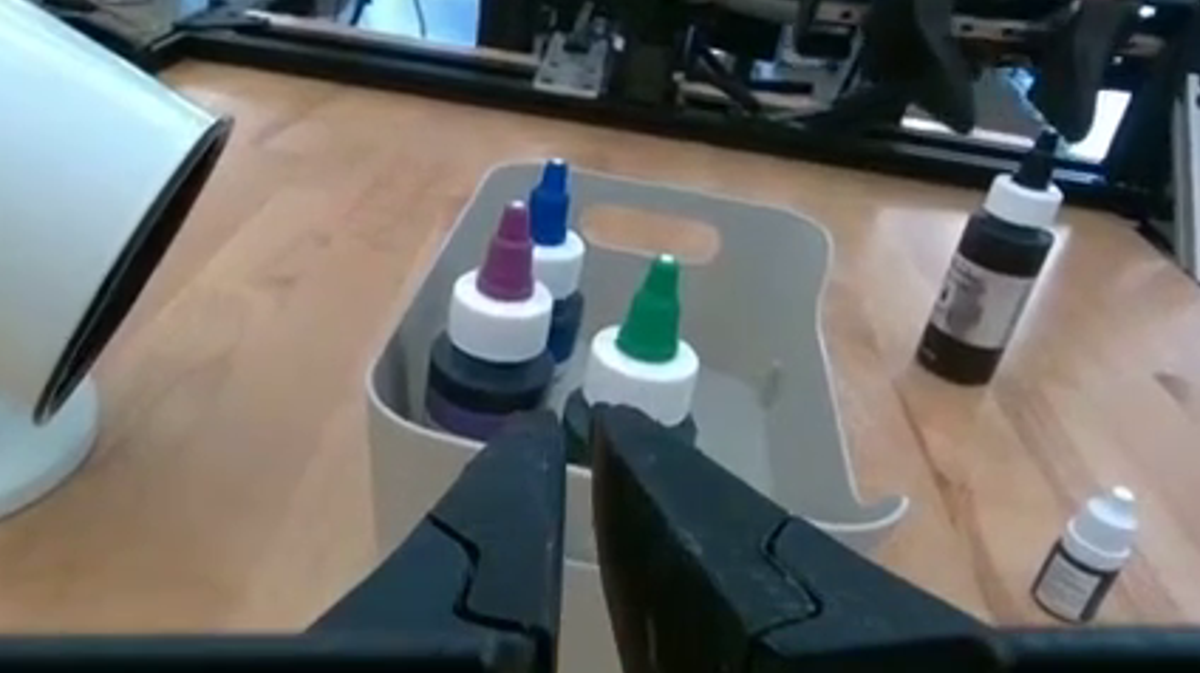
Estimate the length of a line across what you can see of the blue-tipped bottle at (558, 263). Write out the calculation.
Real size ≈ 6.5 cm
Endpoints: (553, 159), (564, 363)
Size in the image = √((564 − 553)² + (363 − 159)²) = 204 px
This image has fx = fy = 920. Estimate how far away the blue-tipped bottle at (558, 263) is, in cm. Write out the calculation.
Depth = focal length × real size ÷ size in the image = 920 × 6.5 ÷ 204 = 29.3 cm
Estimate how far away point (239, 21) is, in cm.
77.8
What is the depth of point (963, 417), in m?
0.407
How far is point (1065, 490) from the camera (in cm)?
36.6
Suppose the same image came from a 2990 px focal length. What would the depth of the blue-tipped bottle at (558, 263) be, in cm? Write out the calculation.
Depth = focal length × real size ÷ size in the image = 2990 × 6.5 ÷ 204 = 95.3 cm
